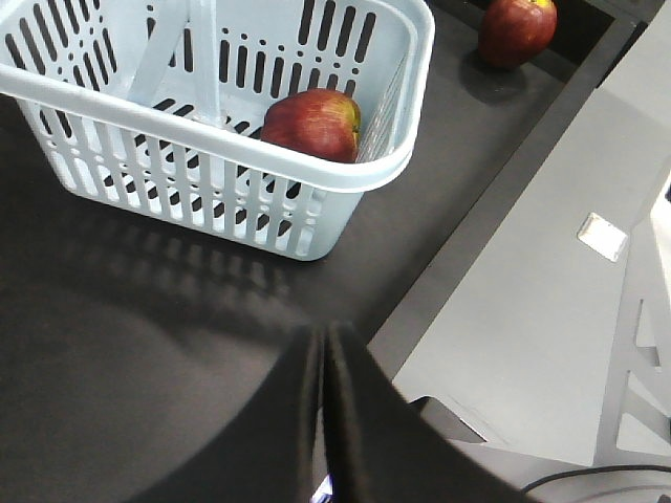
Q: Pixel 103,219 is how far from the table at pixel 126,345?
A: 105 millimetres
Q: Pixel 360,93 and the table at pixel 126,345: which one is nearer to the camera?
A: The table at pixel 126,345
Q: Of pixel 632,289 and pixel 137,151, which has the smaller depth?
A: Pixel 137,151
